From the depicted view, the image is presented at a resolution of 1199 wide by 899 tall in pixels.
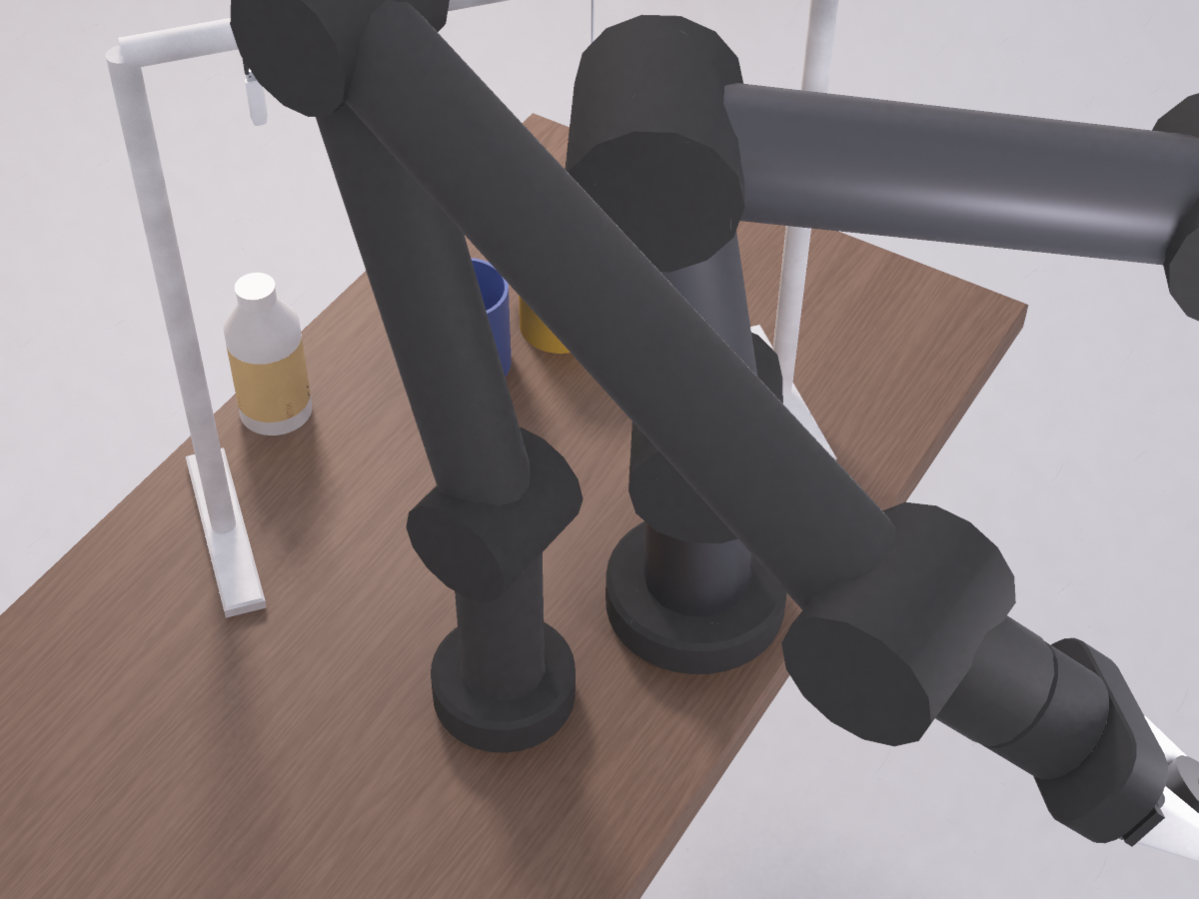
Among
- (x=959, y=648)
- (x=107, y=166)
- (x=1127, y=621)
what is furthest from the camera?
(x=107, y=166)

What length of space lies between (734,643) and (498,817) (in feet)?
0.672

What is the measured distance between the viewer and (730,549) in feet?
4.120

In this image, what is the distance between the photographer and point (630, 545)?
1.345 m

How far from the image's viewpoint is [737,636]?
1.290 meters

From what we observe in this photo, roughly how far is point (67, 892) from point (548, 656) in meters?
0.350

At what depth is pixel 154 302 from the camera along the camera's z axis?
260.5cm

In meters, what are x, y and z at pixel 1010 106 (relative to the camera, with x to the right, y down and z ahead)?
(0.654, -0.546, 2.933)

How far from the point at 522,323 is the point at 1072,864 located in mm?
930

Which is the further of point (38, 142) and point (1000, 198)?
point (38, 142)

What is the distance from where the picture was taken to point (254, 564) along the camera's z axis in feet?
4.467

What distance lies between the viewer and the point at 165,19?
10.096ft

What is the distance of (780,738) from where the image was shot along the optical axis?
6.932 feet

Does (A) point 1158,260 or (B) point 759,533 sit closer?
(B) point 759,533

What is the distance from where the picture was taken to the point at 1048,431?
2.448 m

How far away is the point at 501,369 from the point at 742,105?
20.8cm

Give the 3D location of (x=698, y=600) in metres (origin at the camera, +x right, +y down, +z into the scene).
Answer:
(0.069, 0.106, 1.289)
